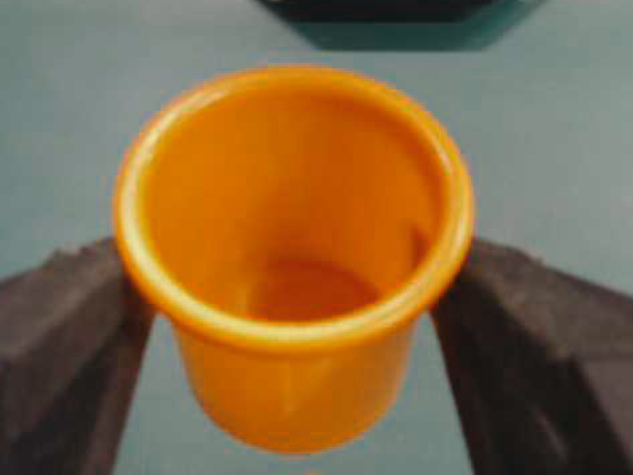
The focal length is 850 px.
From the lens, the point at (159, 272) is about 0.124 m away.
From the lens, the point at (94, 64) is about 0.418 m away.
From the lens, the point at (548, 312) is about 0.111 m away.
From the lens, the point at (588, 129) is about 0.391 m away.
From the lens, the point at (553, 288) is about 0.120 m away.
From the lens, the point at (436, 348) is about 0.328 m away.
